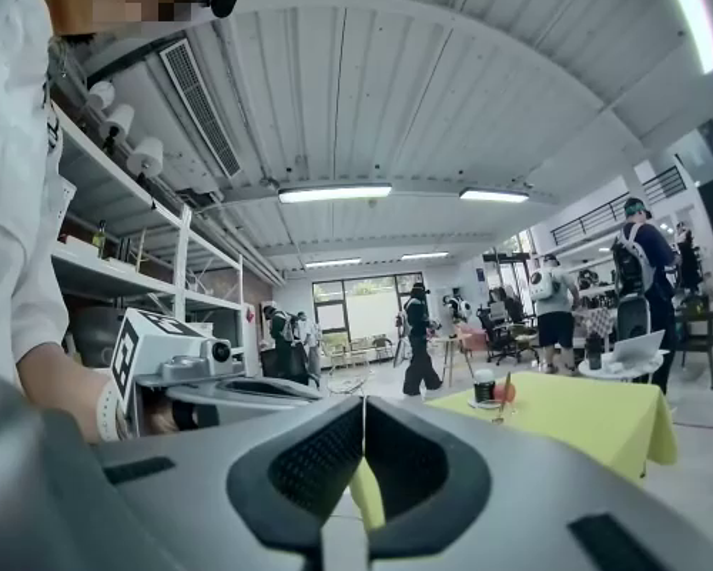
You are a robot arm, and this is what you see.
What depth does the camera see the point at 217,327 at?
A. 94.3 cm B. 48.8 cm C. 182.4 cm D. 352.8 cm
C

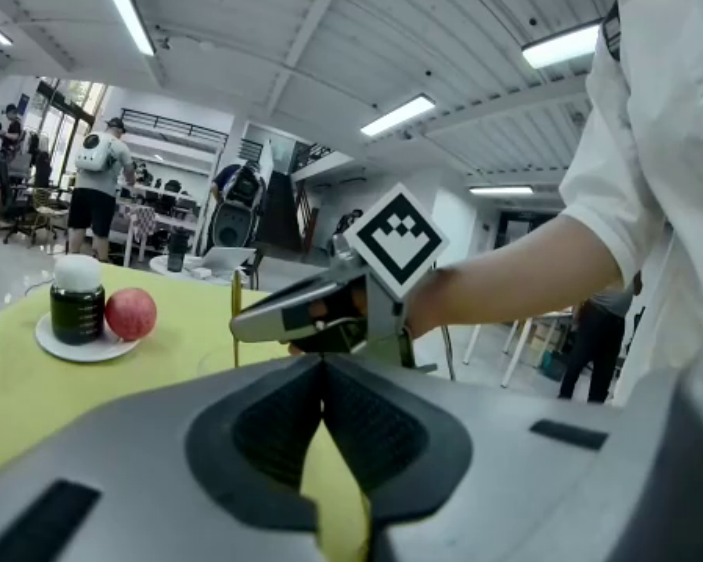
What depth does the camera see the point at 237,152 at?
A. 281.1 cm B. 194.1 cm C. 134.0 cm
A

